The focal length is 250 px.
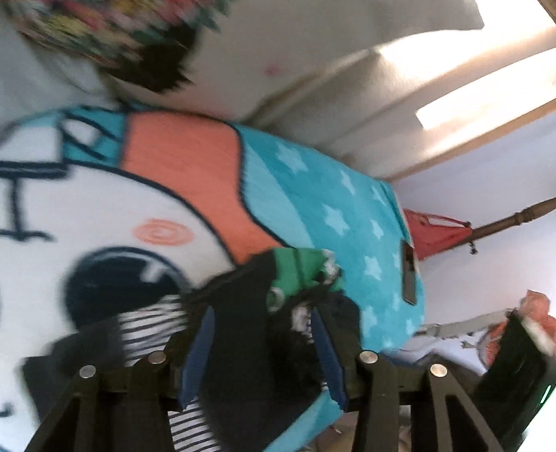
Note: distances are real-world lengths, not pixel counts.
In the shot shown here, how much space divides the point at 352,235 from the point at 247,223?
0.217 meters

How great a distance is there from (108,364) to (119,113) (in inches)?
8.68

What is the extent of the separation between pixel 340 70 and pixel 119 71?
265 mm

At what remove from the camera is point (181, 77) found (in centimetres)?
15.9

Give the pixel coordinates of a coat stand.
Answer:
(524,217)

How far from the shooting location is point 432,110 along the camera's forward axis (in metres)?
0.404

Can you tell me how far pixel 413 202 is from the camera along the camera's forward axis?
104.2cm

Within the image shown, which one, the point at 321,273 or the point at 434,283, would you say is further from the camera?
the point at 434,283

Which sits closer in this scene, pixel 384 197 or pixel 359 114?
pixel 359 114

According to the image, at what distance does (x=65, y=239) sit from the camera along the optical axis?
0.430ft

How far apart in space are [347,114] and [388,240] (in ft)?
0.997

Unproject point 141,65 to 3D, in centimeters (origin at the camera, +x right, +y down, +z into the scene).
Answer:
(-9.7, -12.1, 13.2)

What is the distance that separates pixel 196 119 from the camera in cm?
25.1

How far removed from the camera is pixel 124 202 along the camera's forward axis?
17.2 centimetres

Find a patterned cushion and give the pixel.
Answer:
(114, 26)

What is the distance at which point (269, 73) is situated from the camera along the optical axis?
0.592ft

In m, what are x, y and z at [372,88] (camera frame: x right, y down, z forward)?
(0.139, -0.201, 0.298)

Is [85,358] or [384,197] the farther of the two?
[384,197]

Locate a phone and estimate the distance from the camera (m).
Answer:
[409,273], 0.555 m

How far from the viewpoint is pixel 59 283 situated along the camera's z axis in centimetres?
11.9
